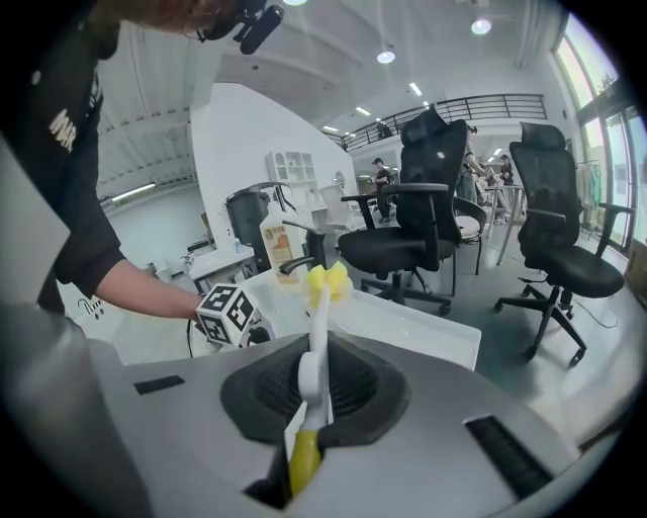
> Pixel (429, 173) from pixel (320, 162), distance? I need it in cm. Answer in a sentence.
The vector from pixel (429, 173) to pixel (320, 162) has a length of 330.1cm.
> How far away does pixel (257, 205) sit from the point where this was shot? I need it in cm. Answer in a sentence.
From where the picture was taken, pixel (257, 205) is about 144.6cm away.
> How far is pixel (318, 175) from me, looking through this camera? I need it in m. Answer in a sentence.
The z-distance from the camera to pixel (318, 175) is 3.317m.
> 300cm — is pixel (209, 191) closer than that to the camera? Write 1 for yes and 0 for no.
1
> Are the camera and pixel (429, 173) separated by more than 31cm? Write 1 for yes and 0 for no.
1
